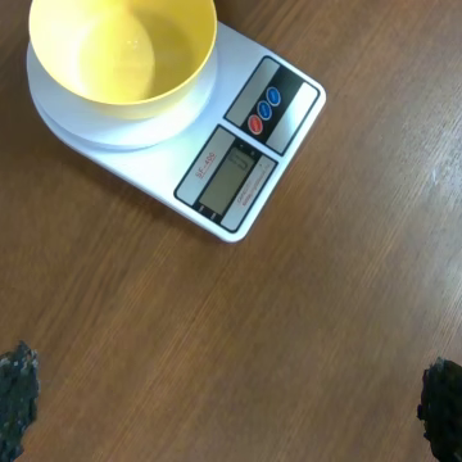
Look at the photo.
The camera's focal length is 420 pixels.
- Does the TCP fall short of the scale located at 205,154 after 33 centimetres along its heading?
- nope
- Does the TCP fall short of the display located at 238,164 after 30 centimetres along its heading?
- nope
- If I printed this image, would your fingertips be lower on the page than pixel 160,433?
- Nope.
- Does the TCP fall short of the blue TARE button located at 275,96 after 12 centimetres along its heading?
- yep
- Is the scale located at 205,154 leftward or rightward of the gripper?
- Left for the scale located at 205,154.
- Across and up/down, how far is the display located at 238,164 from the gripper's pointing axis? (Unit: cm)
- Move the gripper 0.1 centimetres to the right and 2.3 centimetres down.
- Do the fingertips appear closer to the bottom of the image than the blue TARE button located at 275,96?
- Yep.
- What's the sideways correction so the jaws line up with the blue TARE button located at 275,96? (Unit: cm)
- It's 3.1 centimetres to the right.
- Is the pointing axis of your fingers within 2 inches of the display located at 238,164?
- yep
